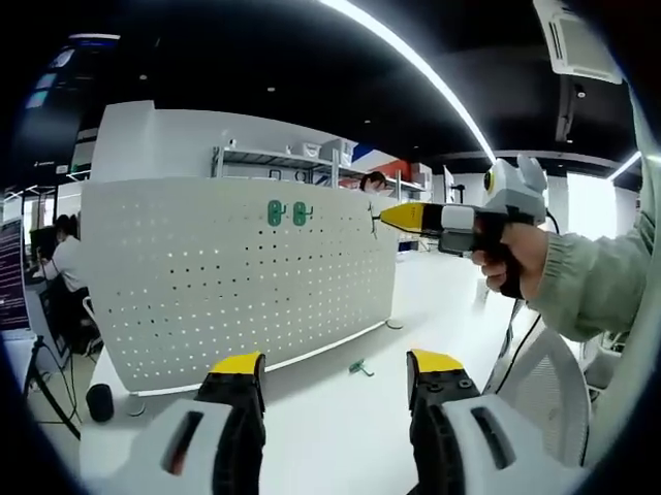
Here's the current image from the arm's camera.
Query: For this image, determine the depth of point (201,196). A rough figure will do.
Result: 279 millimeters
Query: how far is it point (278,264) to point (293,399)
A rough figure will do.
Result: 247 millimeters
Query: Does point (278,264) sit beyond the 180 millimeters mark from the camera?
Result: Yep
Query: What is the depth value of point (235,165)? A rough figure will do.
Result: 2497 millimeters
